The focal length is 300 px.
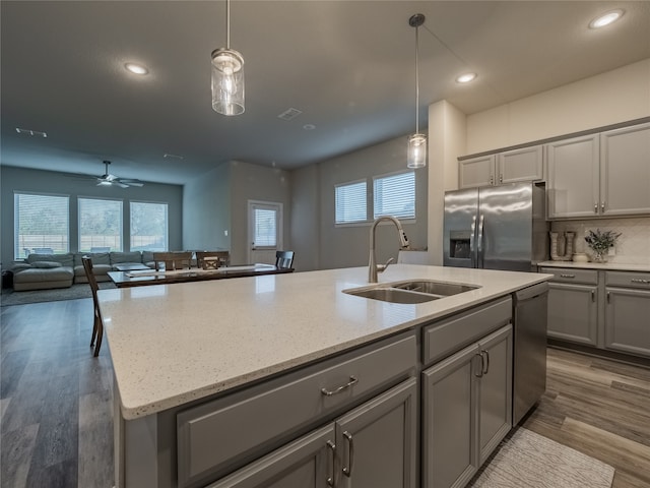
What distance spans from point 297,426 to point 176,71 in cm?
360

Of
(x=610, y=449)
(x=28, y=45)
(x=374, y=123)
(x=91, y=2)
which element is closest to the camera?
(x=610, y=449)

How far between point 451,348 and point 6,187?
10185 millimetres

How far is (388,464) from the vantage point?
95 cm

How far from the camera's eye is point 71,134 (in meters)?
4.97

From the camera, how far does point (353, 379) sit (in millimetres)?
828

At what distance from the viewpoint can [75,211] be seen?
8031 millimetres

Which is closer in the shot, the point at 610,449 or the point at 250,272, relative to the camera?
the point at 610,449

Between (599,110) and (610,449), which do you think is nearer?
(610,449)

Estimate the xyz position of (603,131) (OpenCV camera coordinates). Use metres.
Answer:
(2.76, -1.11, 2.98)

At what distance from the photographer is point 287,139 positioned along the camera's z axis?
17.1ft

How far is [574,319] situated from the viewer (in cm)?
296

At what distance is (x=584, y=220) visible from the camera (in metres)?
3.32

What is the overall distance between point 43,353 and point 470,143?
5.61m

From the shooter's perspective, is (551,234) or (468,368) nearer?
(468,368)

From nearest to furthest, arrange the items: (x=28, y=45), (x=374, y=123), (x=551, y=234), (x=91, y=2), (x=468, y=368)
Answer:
(x=468, y=368) → (x=91, y=2) → (x=28, y=45) → (x=551, y=234) → (x=374, y=123)

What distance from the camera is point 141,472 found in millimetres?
531

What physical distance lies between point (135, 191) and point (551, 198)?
990 cm

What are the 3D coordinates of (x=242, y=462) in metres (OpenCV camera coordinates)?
(-0.18, 0.47, 0.64)

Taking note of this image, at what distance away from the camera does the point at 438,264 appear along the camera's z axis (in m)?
3.89

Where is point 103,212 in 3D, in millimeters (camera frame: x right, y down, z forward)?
(-6253, -873, 8477)

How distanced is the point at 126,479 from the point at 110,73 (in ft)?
12.9

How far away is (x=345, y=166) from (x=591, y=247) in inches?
161
